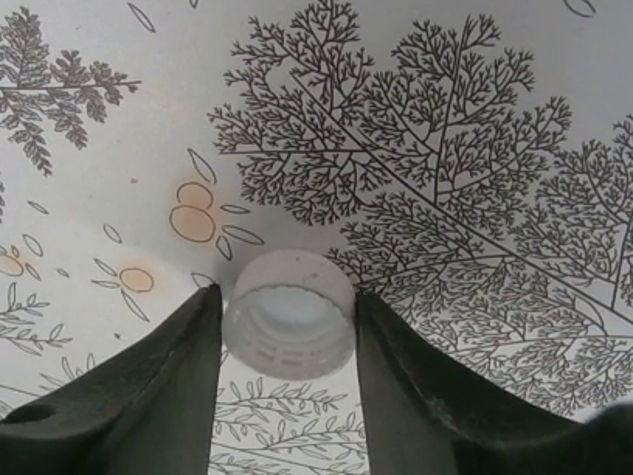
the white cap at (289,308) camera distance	13.9 cm
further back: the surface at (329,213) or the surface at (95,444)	the surface at (329,213)
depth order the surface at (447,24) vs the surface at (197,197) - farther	the surface at (197,197)
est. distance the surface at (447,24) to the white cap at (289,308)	6.8 cm
